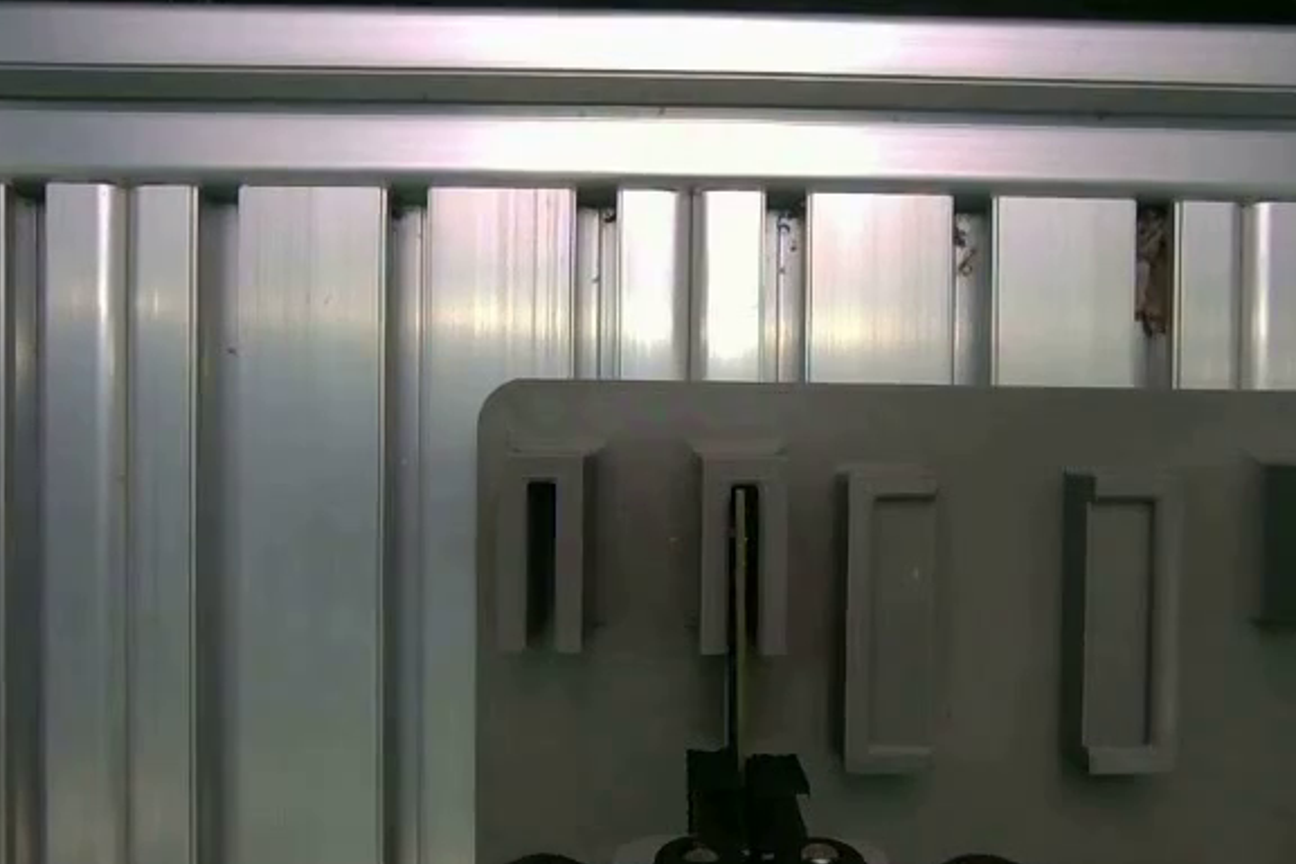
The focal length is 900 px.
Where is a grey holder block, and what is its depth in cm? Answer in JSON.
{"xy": [1121, 514], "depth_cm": 17.3}
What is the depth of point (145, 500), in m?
0.19
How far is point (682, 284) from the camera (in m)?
0.19
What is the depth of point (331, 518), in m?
0.19
